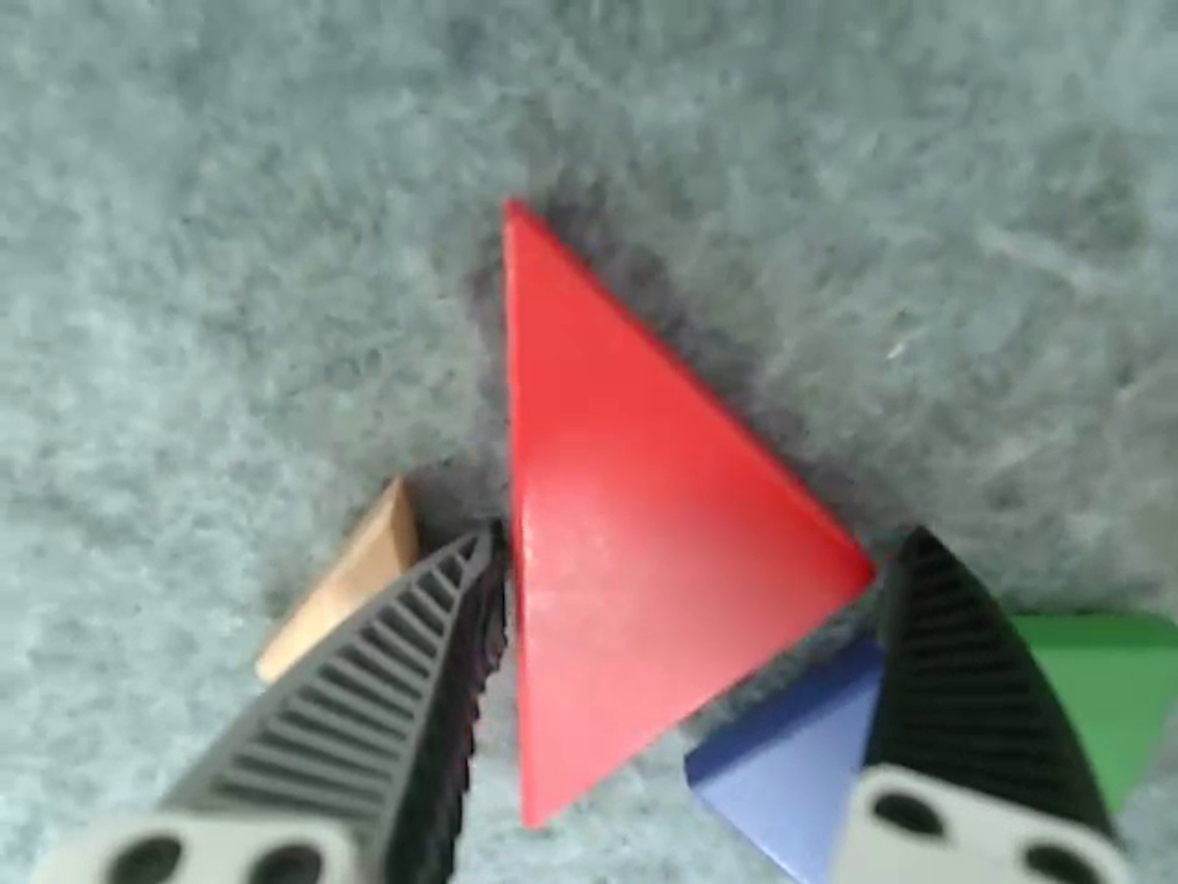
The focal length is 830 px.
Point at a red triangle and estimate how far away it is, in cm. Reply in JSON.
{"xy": [676, 560], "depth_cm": 11.3}
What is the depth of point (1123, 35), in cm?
9.4
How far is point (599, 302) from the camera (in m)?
0.098
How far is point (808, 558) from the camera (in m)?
0.113
